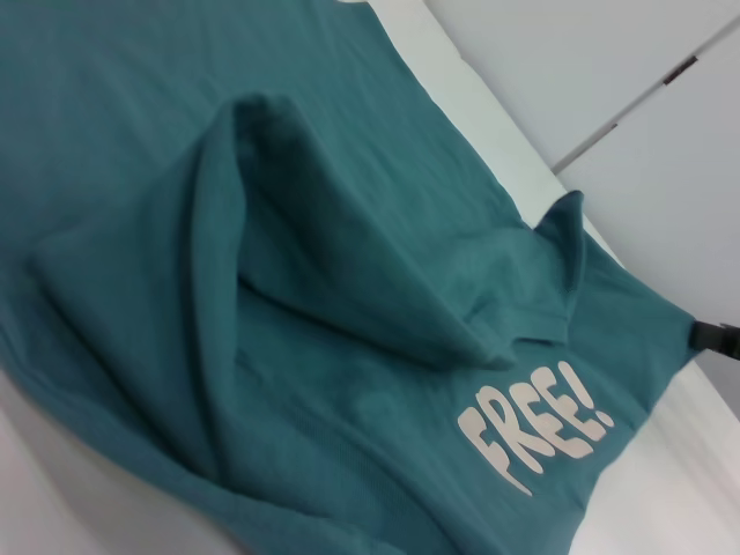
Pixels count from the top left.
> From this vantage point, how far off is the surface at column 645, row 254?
Around 854 mm.
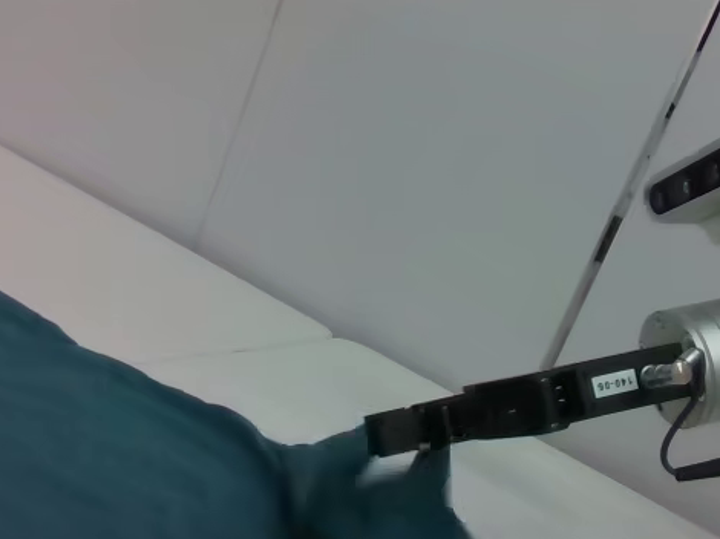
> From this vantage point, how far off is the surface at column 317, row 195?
Around 909 mm.
